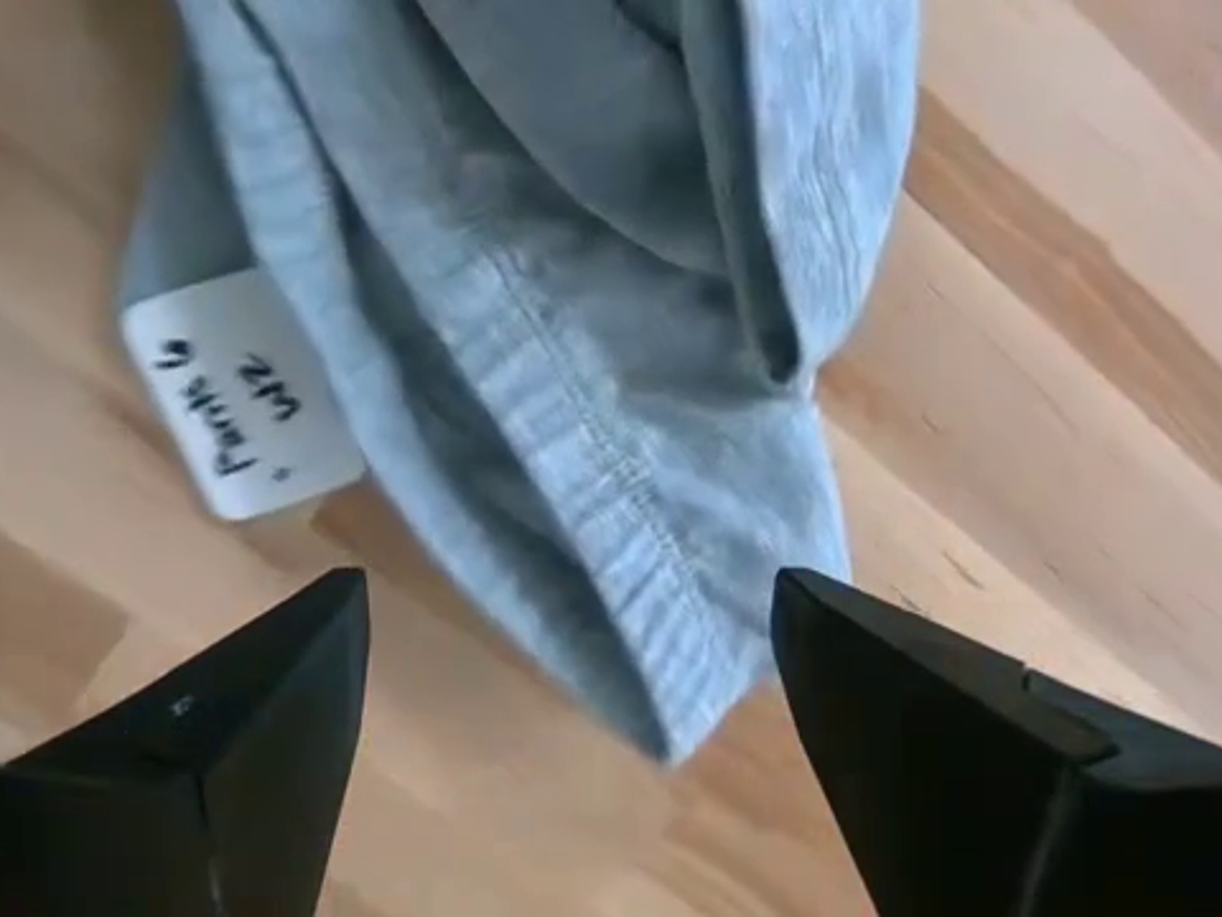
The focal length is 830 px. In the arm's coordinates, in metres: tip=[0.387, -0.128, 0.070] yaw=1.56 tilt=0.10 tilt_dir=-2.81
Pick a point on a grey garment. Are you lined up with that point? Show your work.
Grey garment: pixel (563, 189)
Spot straight below the gripper: (572, 473)
Offset right in the image ≈ -0.003 m
Offset up in the image ≈ 0.055 m
Image right, in the arm's axes = (cos(yaw), sin(yaw)) = (cos(1.56), sin(1.56)) = (0.011, 1.000)
Image up, in the arm's axes = (-sin(yaw), cos(yaw)) = (-1.000, 0.011)
Move = offset right × image right + offset up × image up = -0.003 × (0.011, 1.000) + 0.055 × (-1.000, 0.011) = (-0.055, -0.002) m
New position = tip + move = (0.387, -0.128) + (-0.055, -0.002) = (0.332, -0.130) m
Length of the move = √((-0.055)² + (-0.002)²) = 0.055 m
Lined up (within 0.02 m)? 0.055 ≥ 0.02, so no
